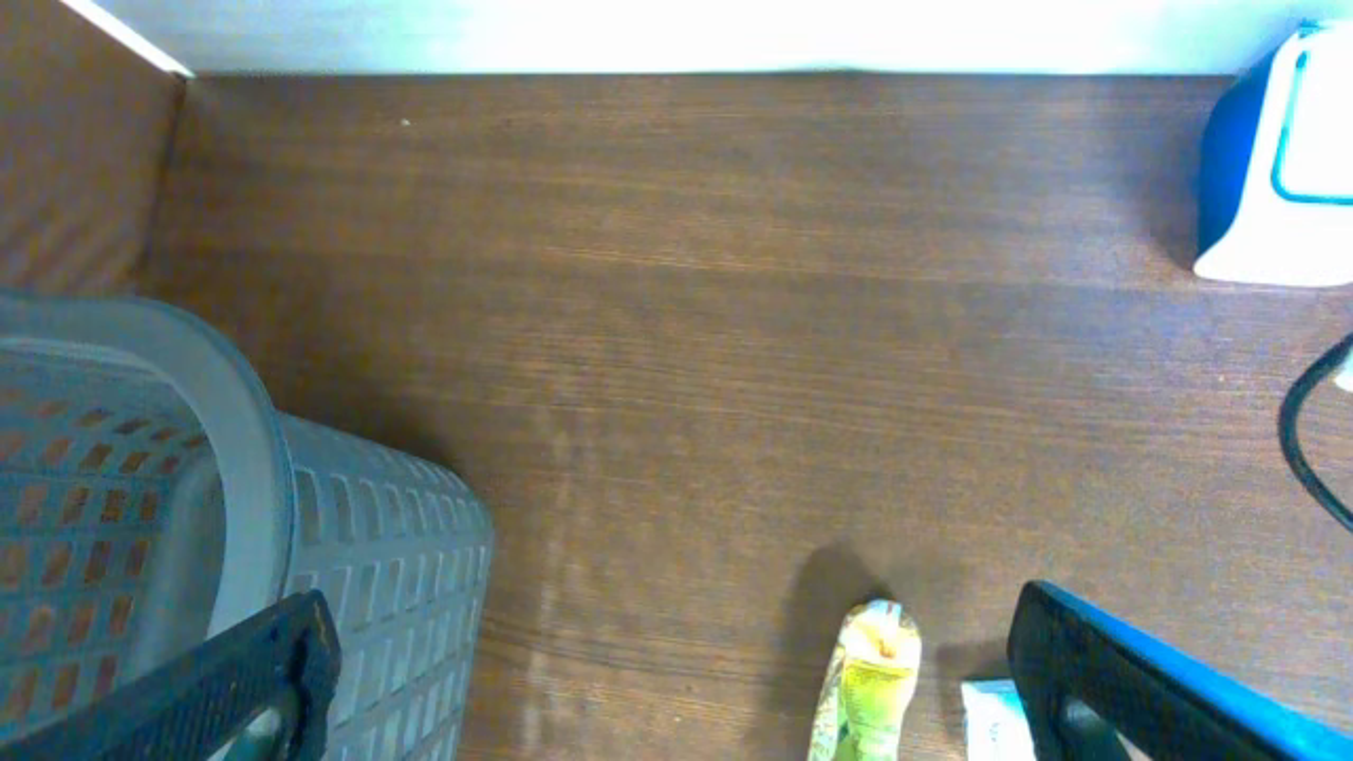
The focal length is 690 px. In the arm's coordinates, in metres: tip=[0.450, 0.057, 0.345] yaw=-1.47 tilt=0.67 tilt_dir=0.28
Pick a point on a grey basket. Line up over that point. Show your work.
Grey basket: at (252, 527)
Spot straight below the gripper: (755, 547)
Gap right in the picture ~ -0.137 m
Gap up in the picture ~ 0.011 m
Picture right, in the arm's axes = (cos(yaw), sin(yaw)) = (cos(-1.47), sin(-1.47)) = (0.101, -0.995)
Picture up, in the arm's axes = (-sin(yaw), cos(yaw)) = (0.995, 0.101)
Move = gap right * picture right + gap up * picture up = -0.137 * (0.101, -0.995) + 0.011 * (0.995, 0.101) = (-0.003, 0.137) m
Goal = tip + move = (0.450, 0.057) + (-0.003, 0.137) = (0.447, 0.194) m
Length of the move = sqrt((-0.003)**2 + 0.137**2) = 0.137 m
Lined up to begin with (within 0.02 m)? 0.137 >= 0.02, so no
